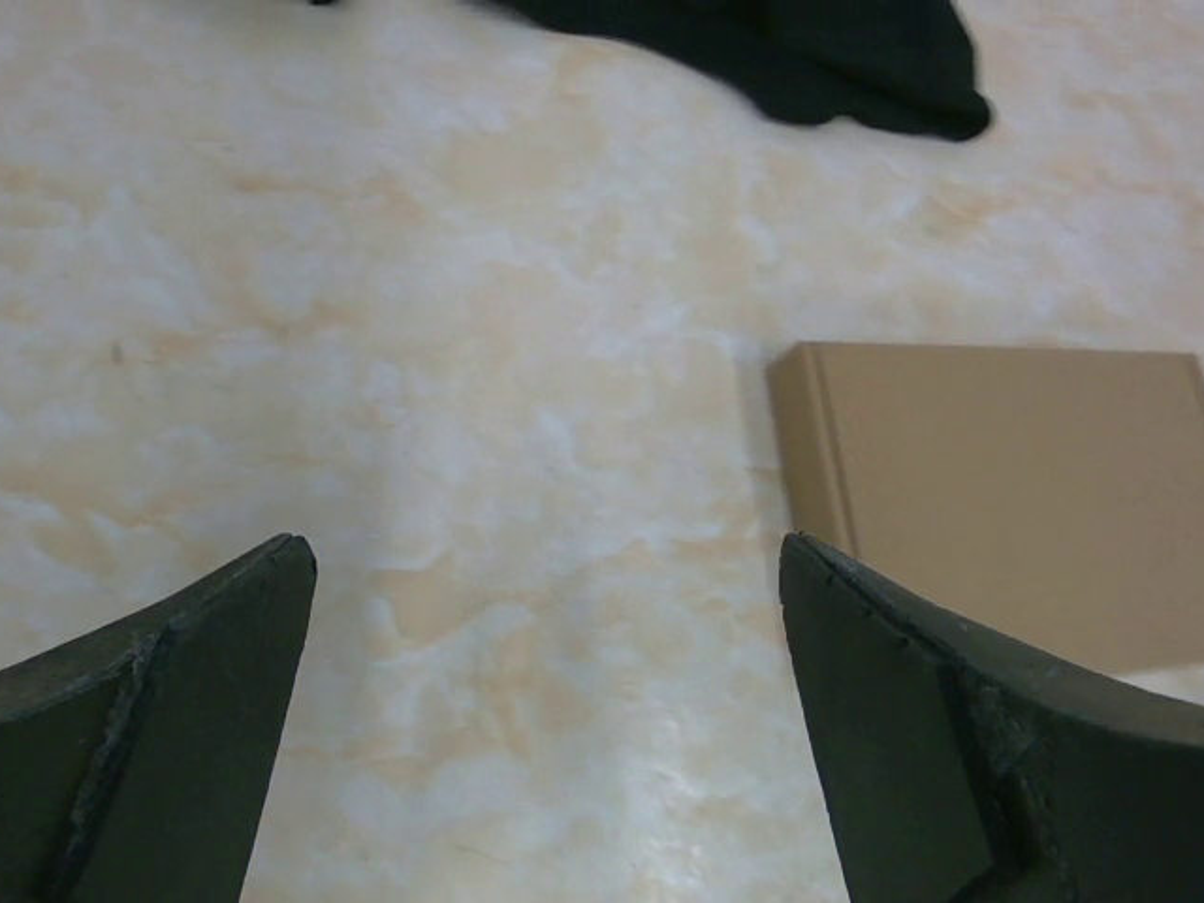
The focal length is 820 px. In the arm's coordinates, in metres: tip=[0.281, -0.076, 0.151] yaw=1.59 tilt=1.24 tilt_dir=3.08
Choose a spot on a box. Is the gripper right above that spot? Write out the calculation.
Box: at (1009, 471)
Where the gripper would land: (451, 646)
Error right in the picture: about 0.209 m
Error up in the picture: about 0.070 m
Picture right, in the arm's axes = (cos(yaw), sin(yaw)) = (cos(1.59), sin(1.59)) = (-0.019, 1.000)
Picture up, in the arm's axes = (-sin(yaw), cos(yaw)) = (-1.000, -0.019)
Move = error right * picture right + error up * picture up = 0.209 * (-0.019, 1.000) + 0.070 * (-1.000, -0.019) = (-0.074, 0.208) m
Goal = tip + move = (0.281, -0.076) + (-0.074, 0.208) = (0.207, 0.132) m
Distance to move = sqrt((-0.074)^2 + 0.208^2) = 0.221 m
Lined up (within 0.02 m)? 0.221 >= 0.02, so no
